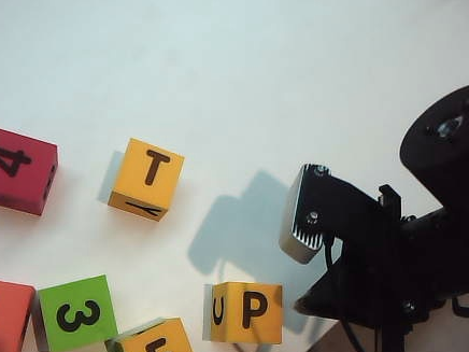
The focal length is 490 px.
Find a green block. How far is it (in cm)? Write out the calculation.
Position in the image: (77, 312)
Endpoints: (43, 322), (112, 306)
Apparent size = √((112 − 43)² + (322 − 306)²) = 71 px
Actual size ≈ 5.1 cm
Depth = focal length × actual size ÷ apparent size = 490 × 5.1 ÷ 71 = 35.2 cm
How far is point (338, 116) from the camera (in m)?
0.55
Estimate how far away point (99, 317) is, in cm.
37.6
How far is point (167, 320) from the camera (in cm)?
40.3
